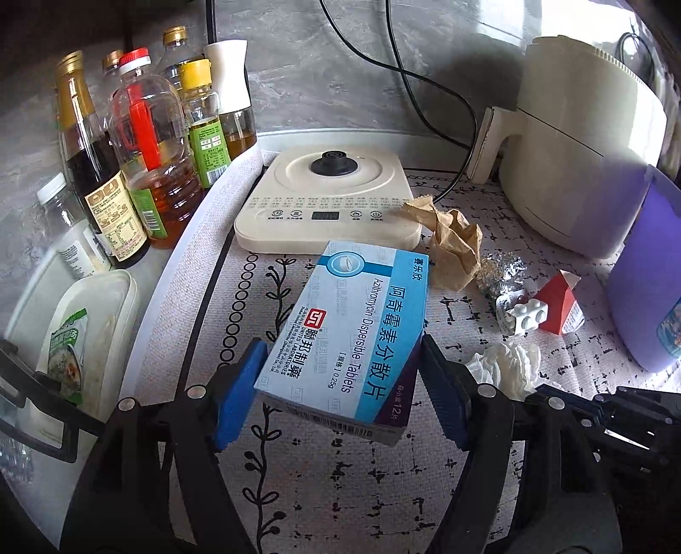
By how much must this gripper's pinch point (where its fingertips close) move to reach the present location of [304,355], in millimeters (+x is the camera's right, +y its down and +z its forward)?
(-15, 0, -24)

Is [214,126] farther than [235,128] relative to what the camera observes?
No

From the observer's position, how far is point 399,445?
12.5cm

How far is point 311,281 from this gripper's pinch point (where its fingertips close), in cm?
3.5

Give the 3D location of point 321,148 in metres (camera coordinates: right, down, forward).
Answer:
(-0.027, -0.182, 0.352)

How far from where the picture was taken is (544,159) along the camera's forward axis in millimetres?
210

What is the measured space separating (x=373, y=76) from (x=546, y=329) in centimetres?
37.6

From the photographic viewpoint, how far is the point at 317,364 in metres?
0.104

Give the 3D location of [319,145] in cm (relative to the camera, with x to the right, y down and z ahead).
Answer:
(-3.0, -19.3, 36.3)

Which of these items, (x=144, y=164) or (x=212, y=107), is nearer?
(x=144, y=164)

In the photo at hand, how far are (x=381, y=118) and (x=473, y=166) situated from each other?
0.157 metres

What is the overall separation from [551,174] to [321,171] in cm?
27.3

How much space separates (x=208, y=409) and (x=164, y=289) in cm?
13.4

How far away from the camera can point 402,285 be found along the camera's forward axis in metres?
0.135

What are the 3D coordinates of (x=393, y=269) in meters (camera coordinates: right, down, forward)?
(0.030, -0.002, 0.144)

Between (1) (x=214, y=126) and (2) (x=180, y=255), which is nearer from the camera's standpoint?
(2) (x=180, y=255)

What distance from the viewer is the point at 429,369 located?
0.101 metres

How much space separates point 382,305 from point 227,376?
3.06 inches

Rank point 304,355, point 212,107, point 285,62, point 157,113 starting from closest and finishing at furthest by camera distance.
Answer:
point 304,355
point 157,113
point 212,107
point 285,62

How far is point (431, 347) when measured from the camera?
0.104 meters

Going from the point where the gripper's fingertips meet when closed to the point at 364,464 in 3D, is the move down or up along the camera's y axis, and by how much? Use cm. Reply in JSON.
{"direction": "down", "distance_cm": 7.2}

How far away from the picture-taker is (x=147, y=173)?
185 mm

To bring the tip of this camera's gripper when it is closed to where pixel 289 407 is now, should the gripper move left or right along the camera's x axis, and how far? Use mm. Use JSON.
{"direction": "left", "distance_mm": 20}

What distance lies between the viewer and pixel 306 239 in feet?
0.685

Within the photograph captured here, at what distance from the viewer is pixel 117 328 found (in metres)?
0.150

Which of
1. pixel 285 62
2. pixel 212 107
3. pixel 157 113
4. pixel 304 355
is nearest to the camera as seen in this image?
pixel 304 355

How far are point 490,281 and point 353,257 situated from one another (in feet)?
0.393
